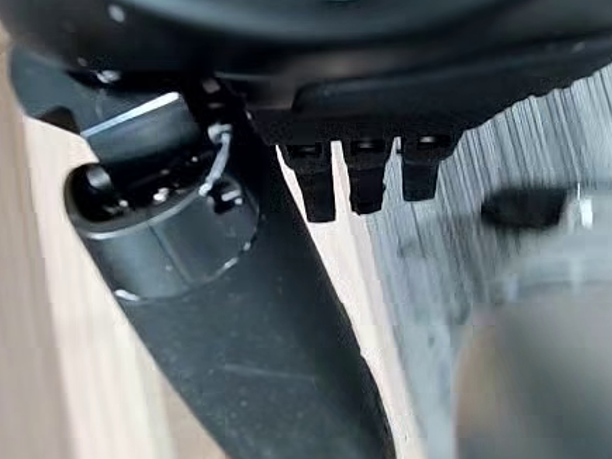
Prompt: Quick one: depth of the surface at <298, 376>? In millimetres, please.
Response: about 78 millimetres

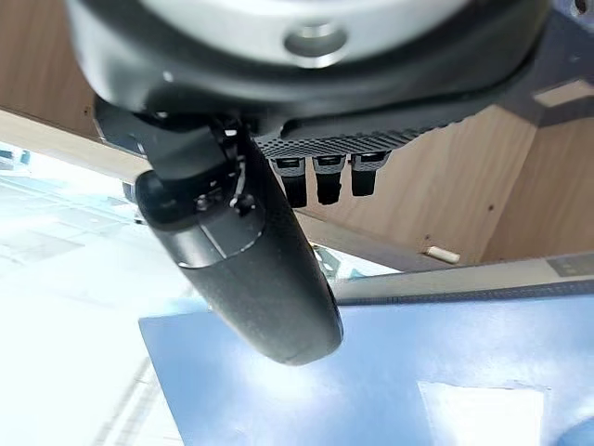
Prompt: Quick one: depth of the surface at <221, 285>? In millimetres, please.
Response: about 62 millimetres

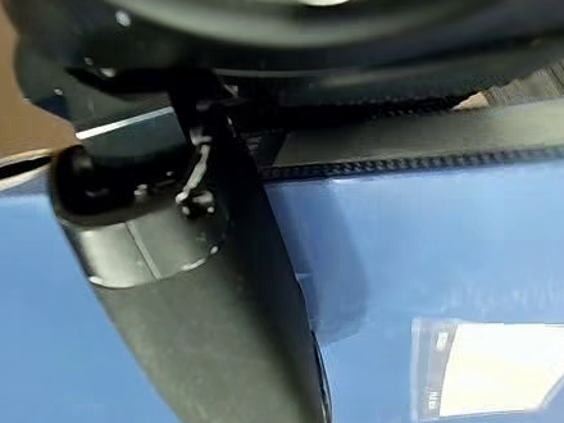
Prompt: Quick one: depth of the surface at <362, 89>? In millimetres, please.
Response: about 63 millimetres

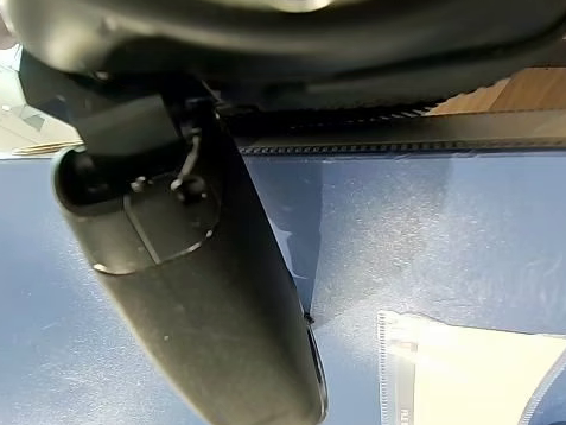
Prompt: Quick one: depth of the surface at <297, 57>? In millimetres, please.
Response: about 51 millimetres

